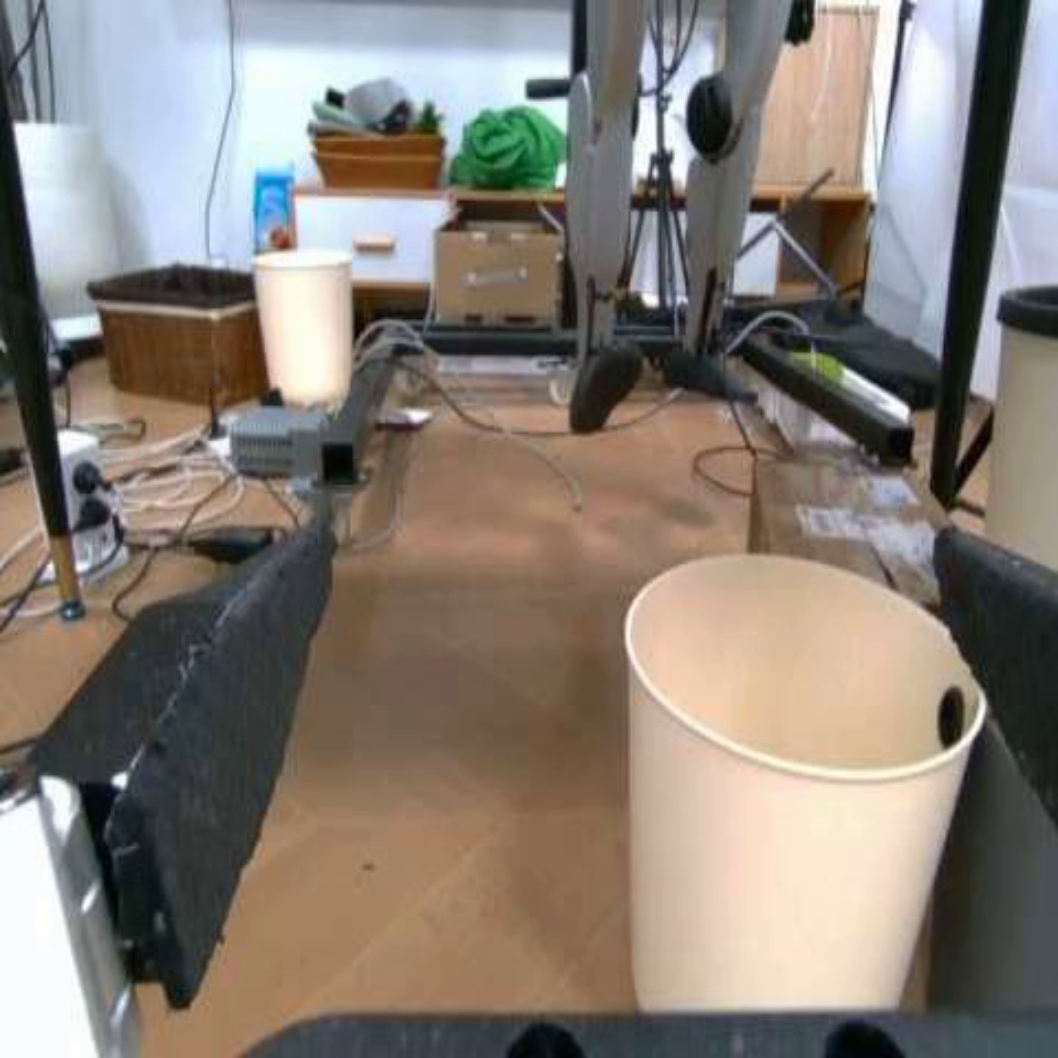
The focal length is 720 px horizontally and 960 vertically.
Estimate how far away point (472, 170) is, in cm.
219.0
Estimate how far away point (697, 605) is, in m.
0.564
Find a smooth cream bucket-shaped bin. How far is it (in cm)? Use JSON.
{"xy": [794, 772], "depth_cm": 37.7}
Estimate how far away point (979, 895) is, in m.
0.454
